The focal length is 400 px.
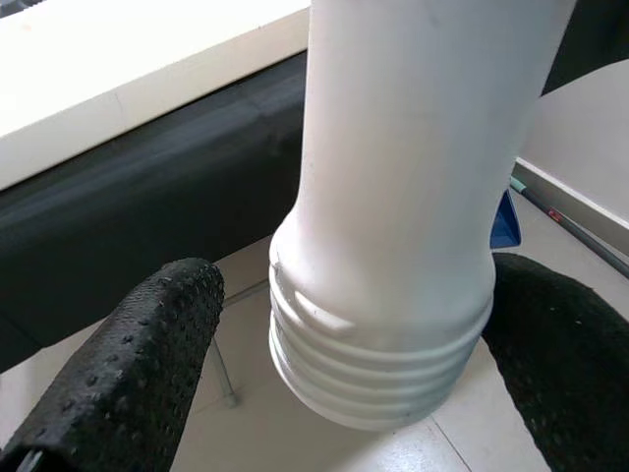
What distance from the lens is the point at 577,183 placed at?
0.998 m

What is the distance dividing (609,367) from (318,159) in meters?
0.055

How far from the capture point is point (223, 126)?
28.6 centimetres

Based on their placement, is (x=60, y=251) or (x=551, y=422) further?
(x=60, y=251)

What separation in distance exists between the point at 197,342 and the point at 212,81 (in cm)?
28.2

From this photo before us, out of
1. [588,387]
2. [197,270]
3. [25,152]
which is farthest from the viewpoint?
[25,152]

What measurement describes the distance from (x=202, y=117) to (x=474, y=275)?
272 mm

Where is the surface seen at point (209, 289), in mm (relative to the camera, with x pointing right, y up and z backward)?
(-25, -12, -91)

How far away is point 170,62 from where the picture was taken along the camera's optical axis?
0.971 feet

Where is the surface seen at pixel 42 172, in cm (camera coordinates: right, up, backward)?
(-19.9, 4.7, -28.7)

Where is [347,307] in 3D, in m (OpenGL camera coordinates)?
(0.005, -0.012, -0.069)

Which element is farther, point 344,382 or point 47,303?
point 47,303

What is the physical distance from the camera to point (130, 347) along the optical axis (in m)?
0.061

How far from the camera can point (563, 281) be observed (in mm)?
76

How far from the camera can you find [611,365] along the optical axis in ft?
0.200

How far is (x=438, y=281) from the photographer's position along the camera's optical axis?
0.220ft

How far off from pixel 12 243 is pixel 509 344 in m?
0.303

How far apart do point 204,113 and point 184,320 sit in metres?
0.257

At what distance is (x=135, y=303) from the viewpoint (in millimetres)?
72

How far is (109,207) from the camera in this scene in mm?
270

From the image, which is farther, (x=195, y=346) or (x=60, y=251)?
(x=60, y=251)

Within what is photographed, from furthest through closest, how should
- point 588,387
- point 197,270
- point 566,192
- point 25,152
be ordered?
1. point 566,192
2. point 25,152
3. point 197,270
4. point 588,387
